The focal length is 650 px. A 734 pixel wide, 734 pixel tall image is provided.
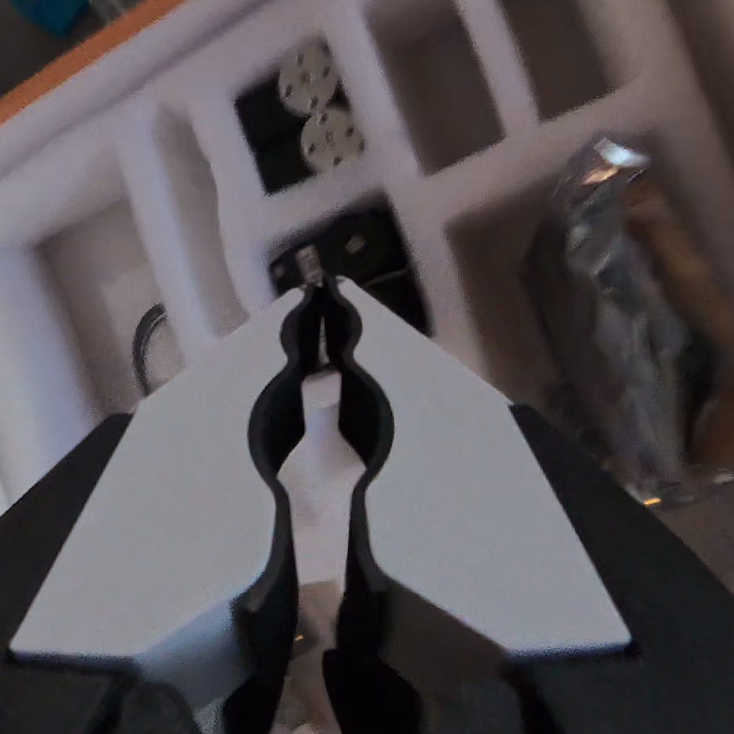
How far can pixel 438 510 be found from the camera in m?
0.08

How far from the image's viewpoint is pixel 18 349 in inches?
10.38

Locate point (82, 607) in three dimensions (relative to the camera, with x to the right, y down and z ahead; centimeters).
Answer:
(-3.1, 2.5, 6.8)

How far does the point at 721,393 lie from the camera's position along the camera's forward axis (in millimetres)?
153

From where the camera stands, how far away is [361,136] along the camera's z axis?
0.640 ft

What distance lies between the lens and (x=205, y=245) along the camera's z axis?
0.765 ft

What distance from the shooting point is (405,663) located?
0.243 ft

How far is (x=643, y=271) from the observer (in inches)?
6.20

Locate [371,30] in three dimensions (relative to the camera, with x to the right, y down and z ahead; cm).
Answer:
(0.0, -10.8, 20.5)

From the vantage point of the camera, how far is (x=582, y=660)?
2.61 inches

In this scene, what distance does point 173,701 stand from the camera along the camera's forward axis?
6.0cm

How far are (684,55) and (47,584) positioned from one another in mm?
178

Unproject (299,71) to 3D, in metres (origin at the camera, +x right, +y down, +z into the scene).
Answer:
(-0.022, -0.093, 0.199)
